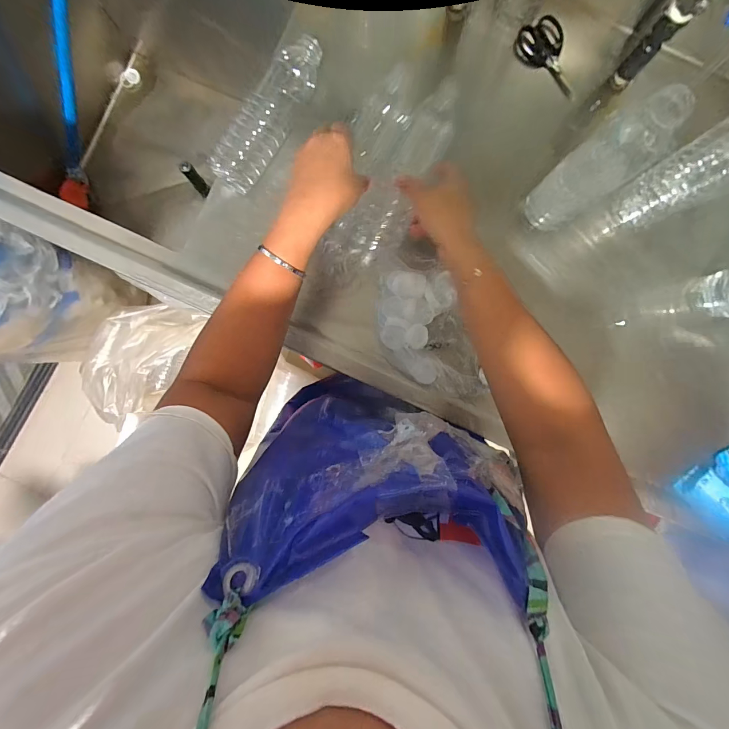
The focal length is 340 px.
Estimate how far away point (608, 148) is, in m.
0.346
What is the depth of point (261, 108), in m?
0.419
